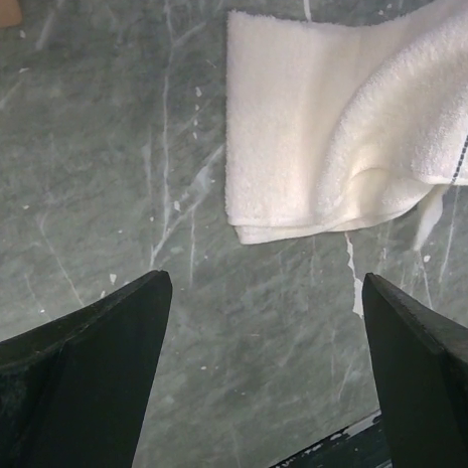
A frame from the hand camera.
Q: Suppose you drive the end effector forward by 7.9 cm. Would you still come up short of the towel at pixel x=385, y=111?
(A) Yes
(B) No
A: A
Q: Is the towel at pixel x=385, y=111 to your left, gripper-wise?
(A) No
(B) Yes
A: A
